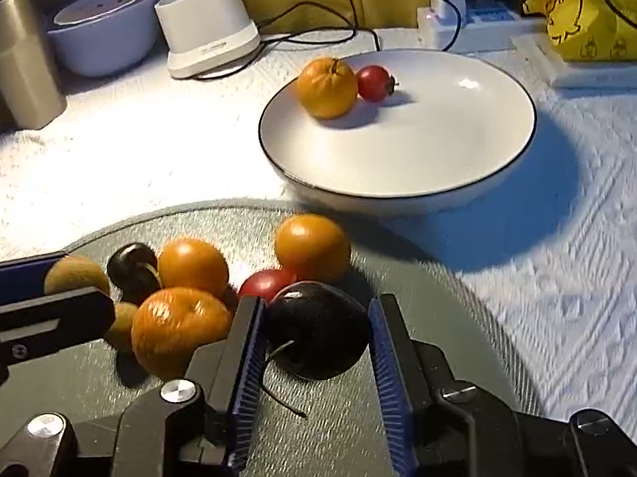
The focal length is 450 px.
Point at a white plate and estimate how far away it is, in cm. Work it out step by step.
Position in the image: (458, 122)
Opposite edges: (260, 143), (535, 120)
Apparent span = sqrt((535 - 260)**2 + (143 - 120)**2) = 276 px
True span ~ 17.2 cm
Depth = focal length * true span / apparent span = 450 * 17.2 / 276 = 28.0 cm
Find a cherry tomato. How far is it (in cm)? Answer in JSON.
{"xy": [377, 83], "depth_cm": 31.9}
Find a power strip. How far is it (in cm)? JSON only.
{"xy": [490, 30], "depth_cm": 37.8}
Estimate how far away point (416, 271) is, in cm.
21.2
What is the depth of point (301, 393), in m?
0.173
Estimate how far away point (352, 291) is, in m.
0.208
